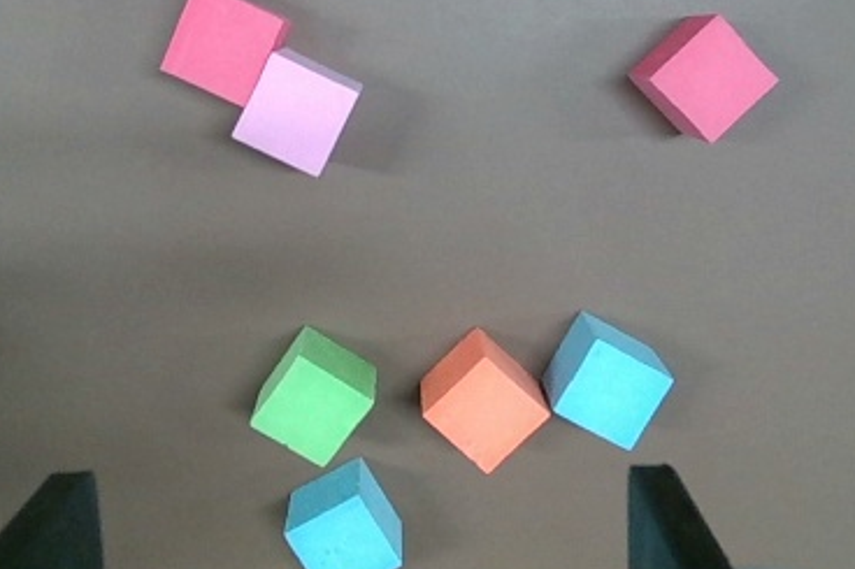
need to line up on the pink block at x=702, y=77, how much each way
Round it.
About 19 cm right and 6 cm up.

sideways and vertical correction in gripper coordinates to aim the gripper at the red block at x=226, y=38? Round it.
The gripper should go 11 cm left and 8 cm up.

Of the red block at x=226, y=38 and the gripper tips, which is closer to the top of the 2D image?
The red block at x=226, y=38 is closer to the top edge than the gripper tips.

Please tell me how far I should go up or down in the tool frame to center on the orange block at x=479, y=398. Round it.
Move the gripper 15 cm down.

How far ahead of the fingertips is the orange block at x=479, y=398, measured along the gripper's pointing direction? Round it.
Approx. 41 cm.

